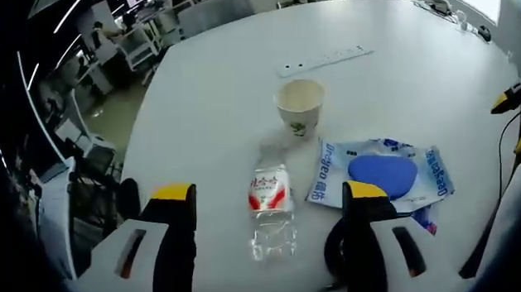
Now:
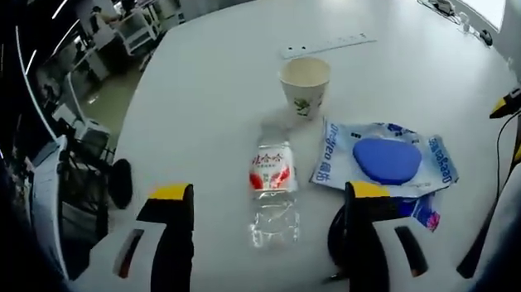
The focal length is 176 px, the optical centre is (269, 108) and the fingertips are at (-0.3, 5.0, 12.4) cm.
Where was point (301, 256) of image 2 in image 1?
[298, 268]
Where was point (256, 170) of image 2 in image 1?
[254, 193]
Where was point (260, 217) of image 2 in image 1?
[258, 234]
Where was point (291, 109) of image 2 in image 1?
[287, 130]
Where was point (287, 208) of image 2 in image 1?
[283, 225]
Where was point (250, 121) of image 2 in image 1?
[249, 141]
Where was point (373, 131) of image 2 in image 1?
[369, 147]
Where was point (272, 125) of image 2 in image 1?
[269, 146]
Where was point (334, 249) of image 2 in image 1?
[330, 260]
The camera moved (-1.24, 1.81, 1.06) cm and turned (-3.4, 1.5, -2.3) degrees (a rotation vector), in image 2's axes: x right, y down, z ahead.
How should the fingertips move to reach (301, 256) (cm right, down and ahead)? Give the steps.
Same point in image 1: (298, 268)
Lens distortion: large, but it mostly cancels out here
With the camera's turn undone = (298, 268) rotated by (3.4, -1.5, 2.3) degrees = (286, 250)
Parallax in x = 286 - 301 = -15 px
Pixels from centre = 286 - 269 = 17 px
Depth = (focal length × move right - pixels from centre × move ahead) / parallax = (176 × (-1.24) - 17 × 1.06) / (-15) = (-218.24 - 18.02) / (-15) = -236.26 / (-15) = 15.8 cm
Right of the camera ≈ 4.0 cm
Down from the camera ≈ 18.5 cm
From the fingertips = (right, down, depth) - fingertips = (4.0, 18.5, 15.8) - (-0.3, 5.0, 12.4) = (4.3, 13.5, 3.4) cm
If I closed now, would that point be between the fingertips? no
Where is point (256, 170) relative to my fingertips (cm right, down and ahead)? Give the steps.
Same point in image 1: (254, 193)
Lens distortion: too large to triangulate
Depth by eye ≈ 17.7 cm
Right of the camera ≈ -1.3 cm
Down from the camera ≈ 6.6 cm
From the fingertips = (right, down, depth) - fingertips = (-1.3, 6.6, 17.7) - (-0.3, 5.0, 12.4) = (-1.0, 1.6, 5.3) cm
If I closed now, would that point be between the fingertips? no
